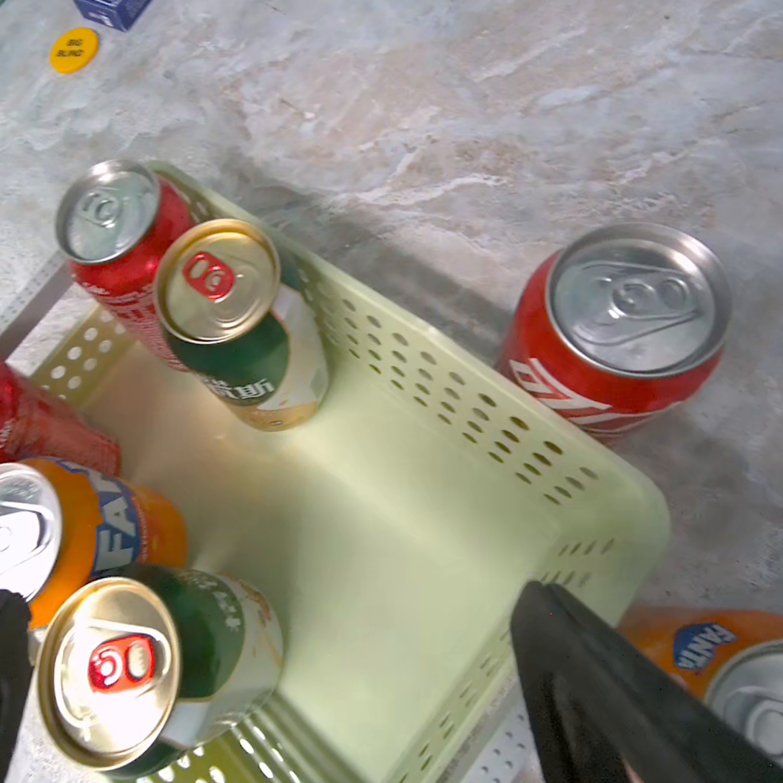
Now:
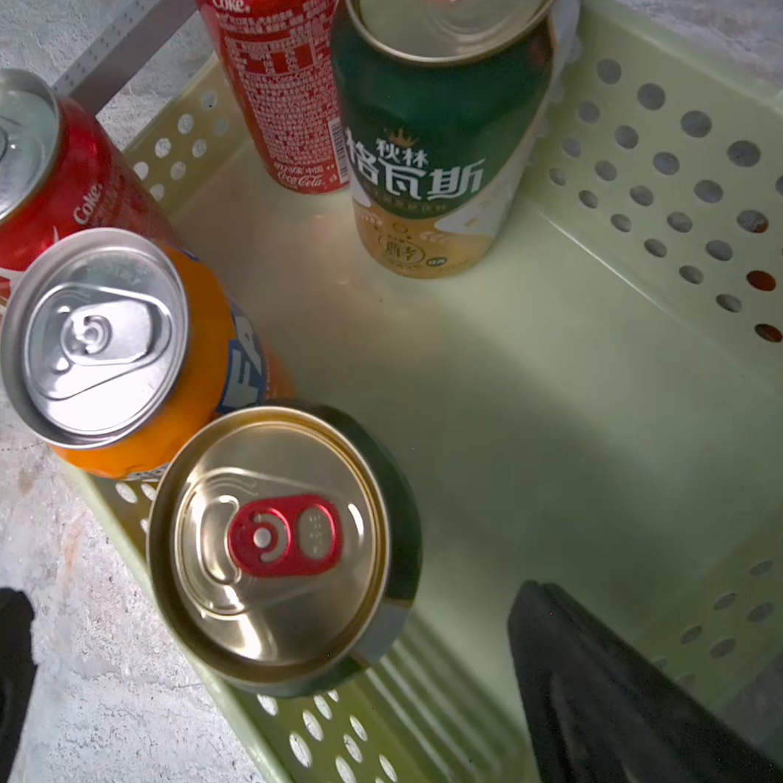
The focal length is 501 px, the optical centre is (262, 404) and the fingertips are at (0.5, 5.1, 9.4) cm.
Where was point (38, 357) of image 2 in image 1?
out of view
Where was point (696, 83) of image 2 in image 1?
[389, 319]
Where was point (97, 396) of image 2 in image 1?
[4, 579]
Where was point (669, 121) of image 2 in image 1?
[388, 335]
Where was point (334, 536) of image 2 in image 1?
[151, 659]
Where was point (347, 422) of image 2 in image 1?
[162, 578]
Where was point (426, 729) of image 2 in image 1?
out of view
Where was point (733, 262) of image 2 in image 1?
[457, 414]
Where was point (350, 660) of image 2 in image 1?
[164, 745]
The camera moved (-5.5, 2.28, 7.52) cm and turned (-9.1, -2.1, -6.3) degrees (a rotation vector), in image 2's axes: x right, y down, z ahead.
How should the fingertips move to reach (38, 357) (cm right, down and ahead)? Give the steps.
Same point in image 1: out of view, so can't triangulate
Depth: about 13.5 cm
Right of the camera = (x - centre x) * depth / focal length = (38 - 262) * 13.5 / 501 = -6.0 cm
Down from the camera = (y - centre y) * depth / focal length = (357 - 404) * 13.5 / 501 = -1.3 cm
From the fingertips = (right, down, depth) - fingertips = (-6.0, -1.3, 13.5) - (0.5, 5.1, 9.4) = (-6.5, -6.4, 4.1) cm
If I closed now, would that point be between the fingertips? no
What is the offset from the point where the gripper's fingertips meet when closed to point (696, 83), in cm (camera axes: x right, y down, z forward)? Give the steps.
Same point in image 1: (389, 319)
Lens distortion: small
Without the rotation = (389, 319) rotated by (9.1, 2.1, 6.3) degrees = (428, 249)
Shift in x = 428 - 696 = -268 px
Pixels from centre = 428 - 262 = 166 px
Depth = (focal length * move right - pixels from centre * move ahead) / shift = (501 * (-5.5) - 166 * 7.52) / (-268) = (-2755.5 - 1248.32) / (-268) = -4003.82 / (-268) = 14.9 cm
Right of the camera: about 13.0 cm
Down from the camera: about -8.9 cm
From the fingertips = (right, down, depth) - fingertips = (13.0, -8.9, 14.9) - (0.5, 5.1, 9.4) = (12.5, -14.0, 5.5) cm
If I closed now, would that point be between the fingertips? no
